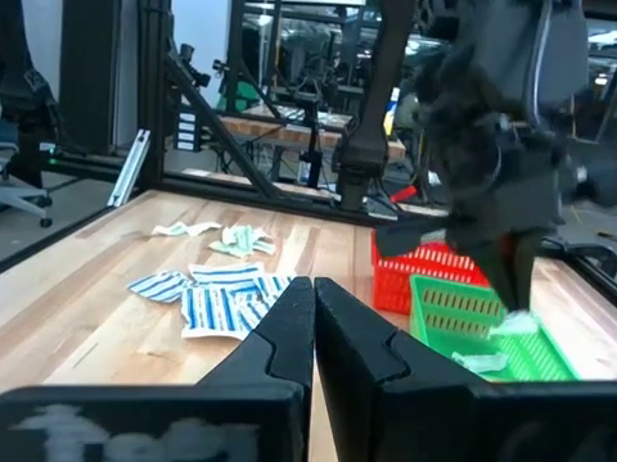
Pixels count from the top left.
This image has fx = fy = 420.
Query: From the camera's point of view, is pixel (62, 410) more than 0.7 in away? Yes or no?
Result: Yes.
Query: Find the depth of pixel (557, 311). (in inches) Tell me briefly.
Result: Somewhere near 21.3 in.
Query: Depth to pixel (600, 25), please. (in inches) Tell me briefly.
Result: 152.0 in, roughly.
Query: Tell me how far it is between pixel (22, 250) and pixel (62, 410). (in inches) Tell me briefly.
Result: About 21.3 in.
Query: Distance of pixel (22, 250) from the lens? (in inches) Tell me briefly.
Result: 18.5 in.
